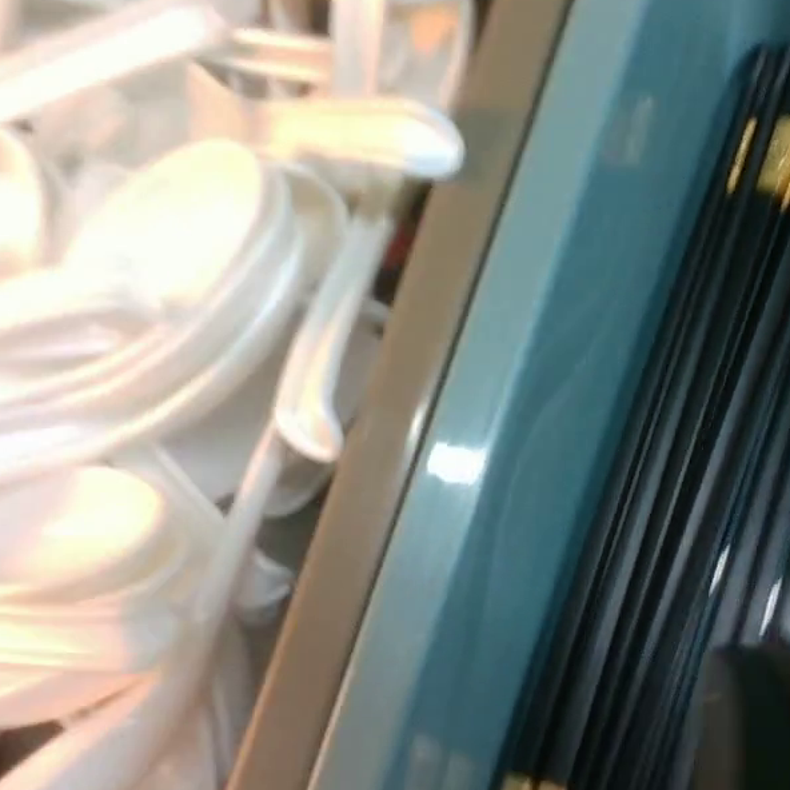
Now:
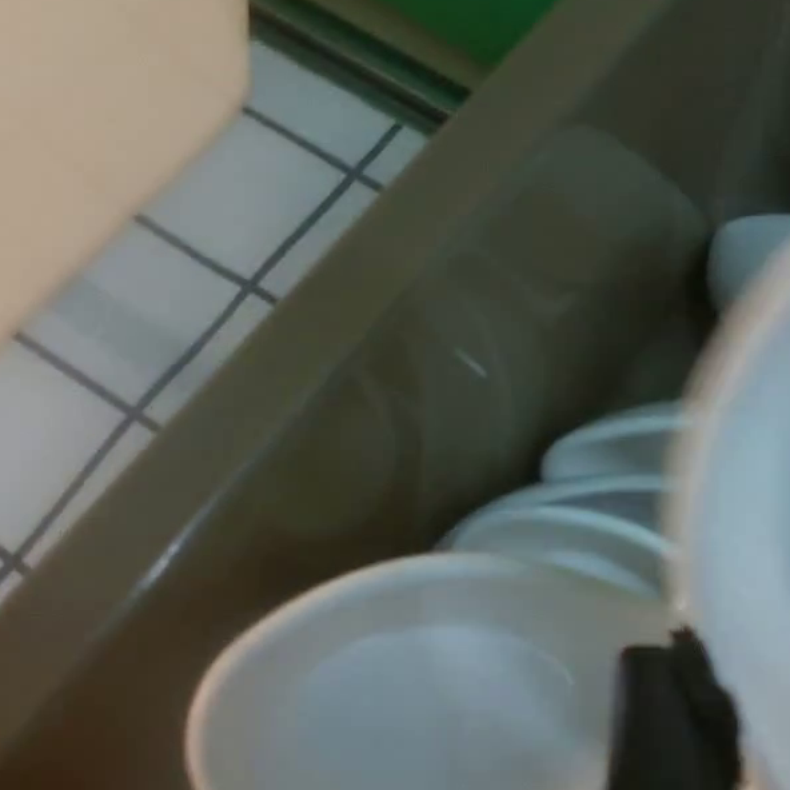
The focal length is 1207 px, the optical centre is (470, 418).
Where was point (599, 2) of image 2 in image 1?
out of view
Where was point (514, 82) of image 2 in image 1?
out of view
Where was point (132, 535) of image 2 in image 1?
out of view
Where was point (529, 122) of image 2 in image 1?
out of view
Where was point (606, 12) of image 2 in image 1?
out of view
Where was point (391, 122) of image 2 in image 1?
out of view
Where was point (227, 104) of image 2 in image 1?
out of view
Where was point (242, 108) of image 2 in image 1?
out of view
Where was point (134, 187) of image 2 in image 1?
out of view
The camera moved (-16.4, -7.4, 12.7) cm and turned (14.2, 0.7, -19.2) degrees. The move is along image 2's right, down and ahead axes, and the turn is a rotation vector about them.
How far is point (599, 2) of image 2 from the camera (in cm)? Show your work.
Match in image 1: out of view, so can't triangulate
Estimated depth ≈ 18.7 cm
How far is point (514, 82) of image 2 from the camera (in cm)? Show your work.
Match in image 1: out of view, so can't triangulate
Estimated depth ≈ 18.2 cm
